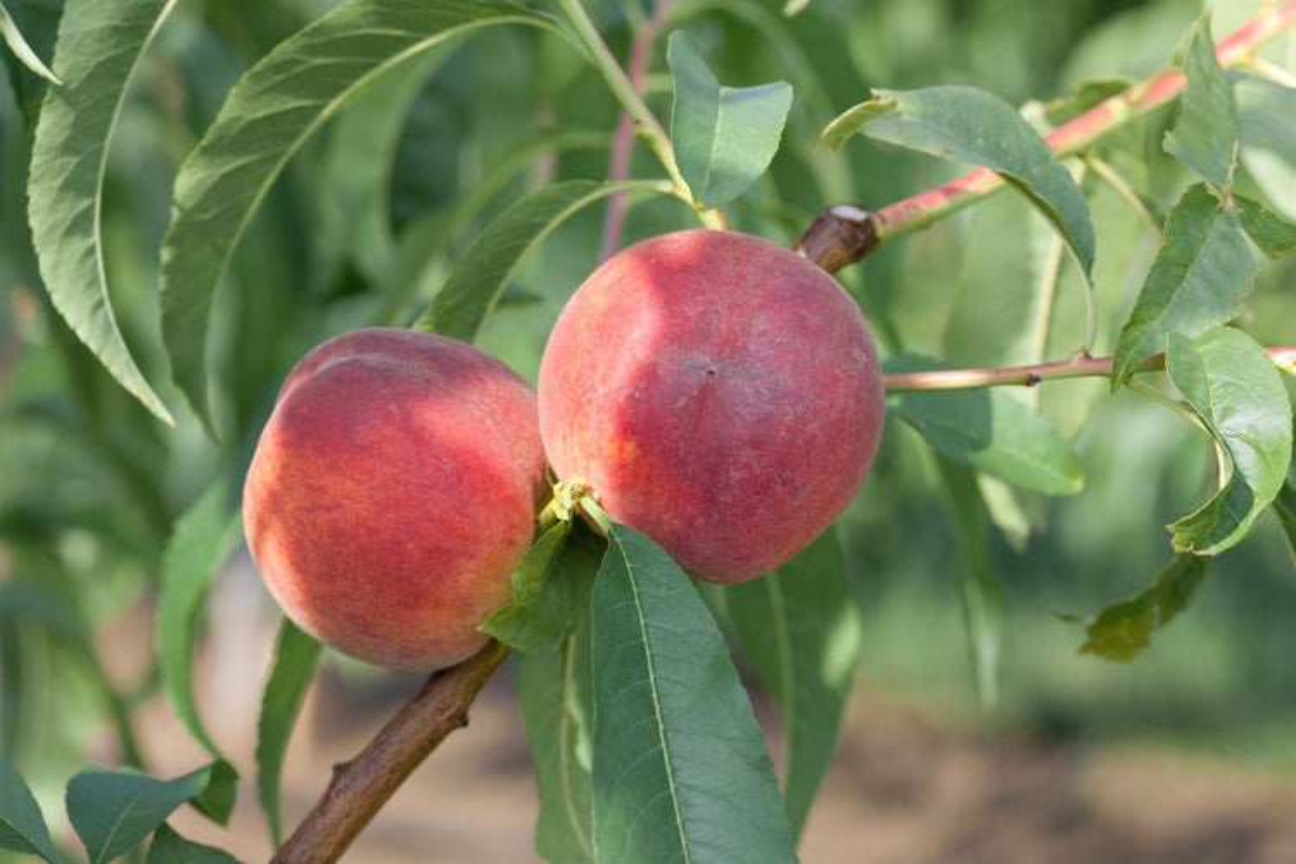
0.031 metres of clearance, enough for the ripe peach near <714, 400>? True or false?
false
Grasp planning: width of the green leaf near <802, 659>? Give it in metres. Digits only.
0.027
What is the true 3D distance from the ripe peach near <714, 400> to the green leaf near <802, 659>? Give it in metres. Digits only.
0.184
